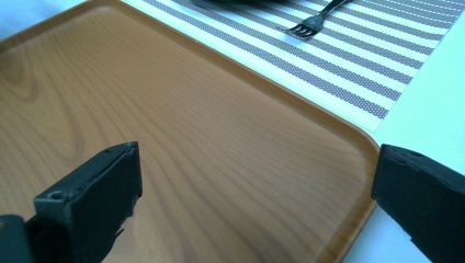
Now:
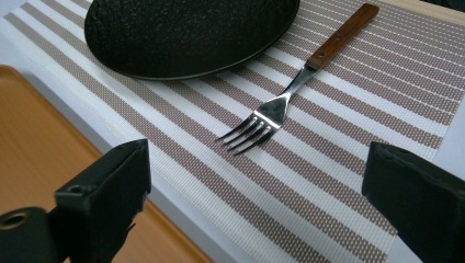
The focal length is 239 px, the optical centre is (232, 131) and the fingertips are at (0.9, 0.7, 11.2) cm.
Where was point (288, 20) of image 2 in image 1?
out of view
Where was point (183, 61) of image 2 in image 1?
out of view
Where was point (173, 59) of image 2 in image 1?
out of view
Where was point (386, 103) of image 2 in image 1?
[401, 19]
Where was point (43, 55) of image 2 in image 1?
out of view
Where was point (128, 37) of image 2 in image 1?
out of view
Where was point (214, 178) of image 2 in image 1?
[277, 59]
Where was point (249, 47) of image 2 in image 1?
out of view
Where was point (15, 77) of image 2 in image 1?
[114, 3]
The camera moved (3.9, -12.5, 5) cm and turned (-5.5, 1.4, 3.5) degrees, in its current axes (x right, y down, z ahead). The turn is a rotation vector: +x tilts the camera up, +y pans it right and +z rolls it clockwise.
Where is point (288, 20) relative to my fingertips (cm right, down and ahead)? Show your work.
Same point in image 1: out of view, so can't triangulate
Estimated depth ≈ 20.1 cm
Right of the camera = (x − centre x) × depth ÷ focal length = (288 − 232) × 20.1 ÷ 239 = 4.7 cm
Down from the camera = (y − centre y) × depth ÷ focal length = (20 − 131) × 20.1 ÷ 239 = -9.3 cm
From the fingertips = (right, down, depth) − fingertips = (4.7, -9.3, 20.1) − (0.9, 0.7, 11.2) = (3.8, -10.0, 8.9) cm
Between the fingers? no
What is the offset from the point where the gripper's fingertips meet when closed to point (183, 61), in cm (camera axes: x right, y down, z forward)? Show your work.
Same point in image 1: out of view, so can't triangulate
Estimated depth ≈ 20.6 cm
Right of the camera = (x − centre x) × depth ÷ focal length = (183 − 232) × 20.6 ÷ 239 = -4.2 cm
Down from the camera = (y − centre y) × depth ÷ focal length = (61 − 131) × 20.6 ÷ 239 = -6.0 cm
From the fingertips = (right, down, depth) − fingertips = (-4.2, -6.0, 20.6) − (0.9, 0.7, 11.2) = (-5.1, -6.7, 9.4) cm
Between the fingers? no
